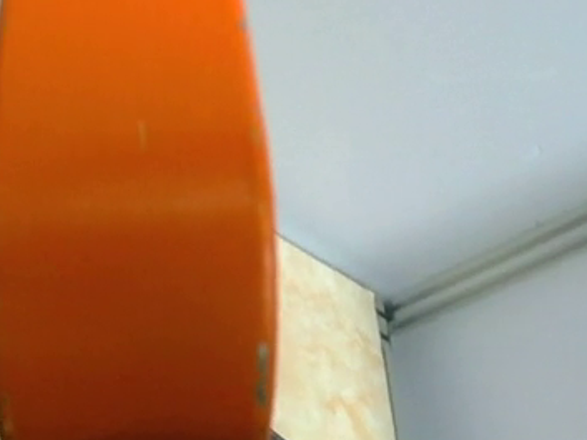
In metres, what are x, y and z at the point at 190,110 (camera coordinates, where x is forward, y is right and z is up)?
(0.056, -0.008, 0.009)

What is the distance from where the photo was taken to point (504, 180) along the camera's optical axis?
0.70 meters

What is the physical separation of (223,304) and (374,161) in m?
0.62

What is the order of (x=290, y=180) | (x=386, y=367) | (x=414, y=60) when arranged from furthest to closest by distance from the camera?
1. (x=386, y=367)
2. (x=290, y=180)
3. (x=414, y=60)

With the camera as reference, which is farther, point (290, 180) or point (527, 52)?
point (290, 180)

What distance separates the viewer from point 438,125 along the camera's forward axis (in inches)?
25.03

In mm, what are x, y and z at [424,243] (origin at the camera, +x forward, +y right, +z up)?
(770, 131, -25)

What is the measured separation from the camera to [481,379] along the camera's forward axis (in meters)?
0.75

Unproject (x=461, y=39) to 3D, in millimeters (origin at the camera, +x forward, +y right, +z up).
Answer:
(567, 121, 133)

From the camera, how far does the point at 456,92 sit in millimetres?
608

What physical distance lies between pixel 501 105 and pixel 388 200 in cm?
13.7

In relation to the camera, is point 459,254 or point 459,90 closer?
point 459,90

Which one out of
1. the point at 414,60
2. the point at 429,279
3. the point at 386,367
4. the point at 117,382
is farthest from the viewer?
the point at 429,279

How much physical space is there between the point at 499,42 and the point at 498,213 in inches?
8.44

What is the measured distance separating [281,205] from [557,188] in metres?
0.26

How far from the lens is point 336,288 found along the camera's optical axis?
29.30 inches

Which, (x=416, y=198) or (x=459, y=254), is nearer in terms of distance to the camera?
(x=416, y=198)

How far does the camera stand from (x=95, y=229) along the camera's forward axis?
0.05 meters

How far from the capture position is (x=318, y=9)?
0.53 m

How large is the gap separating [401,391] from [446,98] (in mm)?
329

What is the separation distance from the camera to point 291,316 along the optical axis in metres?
0.66

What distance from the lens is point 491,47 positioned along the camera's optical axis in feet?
1.89
